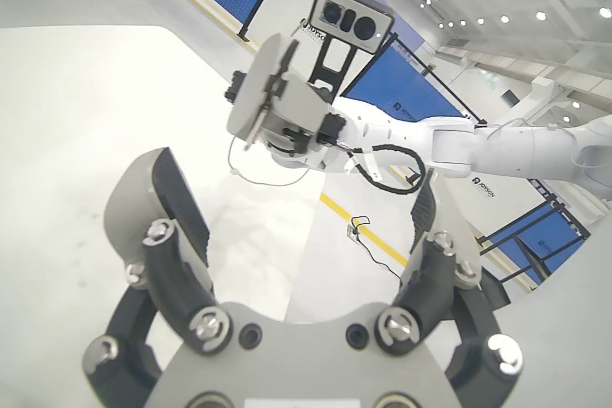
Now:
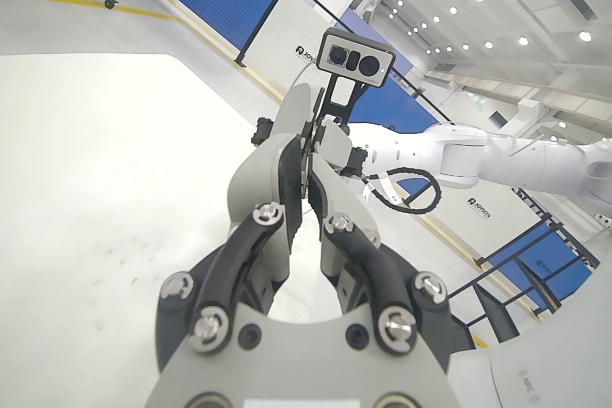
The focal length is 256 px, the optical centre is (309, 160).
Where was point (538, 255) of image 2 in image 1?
[540, 235]
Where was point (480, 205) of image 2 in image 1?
[484, 184]
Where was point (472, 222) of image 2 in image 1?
[475, 202]
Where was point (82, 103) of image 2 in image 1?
[69, 75]
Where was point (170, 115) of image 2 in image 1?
[160, 88]
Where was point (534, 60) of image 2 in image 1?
[551, 37]
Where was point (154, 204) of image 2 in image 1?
hidden
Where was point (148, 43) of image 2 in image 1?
[148, 17]
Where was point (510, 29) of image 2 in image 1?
[527, 3]
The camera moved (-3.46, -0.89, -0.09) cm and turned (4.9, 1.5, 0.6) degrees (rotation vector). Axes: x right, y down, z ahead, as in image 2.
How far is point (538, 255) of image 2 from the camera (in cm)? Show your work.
In image 1: (540, 235)
Lens distortion: too large to triangulate
Depth by eye ≈ 314.4 cm
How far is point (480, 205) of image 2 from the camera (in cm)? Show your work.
In image 1: (484, 184)
Lens distortion: small
Corrected for the turn = (484, 184) rotated by (-4.9, -1.5, -0.6) degrees = (477, 204)
Shift in x = 477 - 480 = -3 px, too small to triangulate
Depth by eye ≈ 334.6 cm
